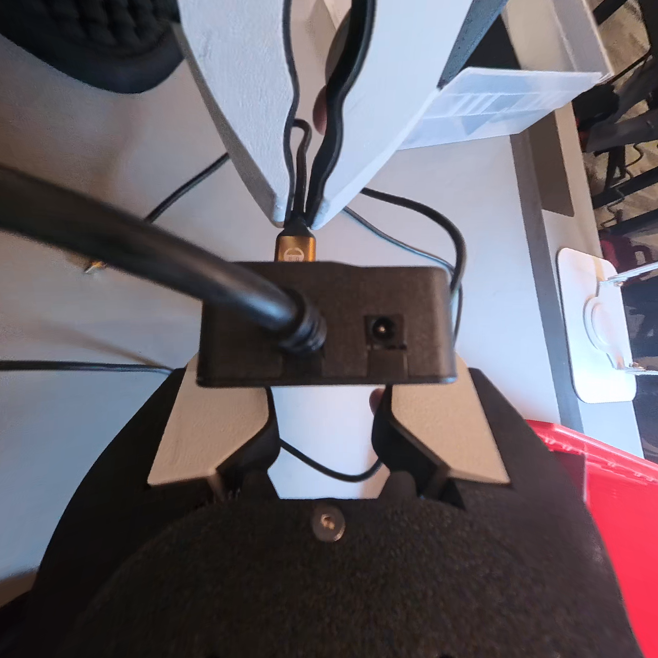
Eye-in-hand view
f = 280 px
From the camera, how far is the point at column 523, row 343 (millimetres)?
347 millimetres
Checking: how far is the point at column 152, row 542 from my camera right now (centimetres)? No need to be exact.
5 centimetres
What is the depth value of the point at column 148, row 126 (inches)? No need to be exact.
8 inches
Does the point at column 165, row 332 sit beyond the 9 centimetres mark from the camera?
yes
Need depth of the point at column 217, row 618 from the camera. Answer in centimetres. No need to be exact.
4 centimetres
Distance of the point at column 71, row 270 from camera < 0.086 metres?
no
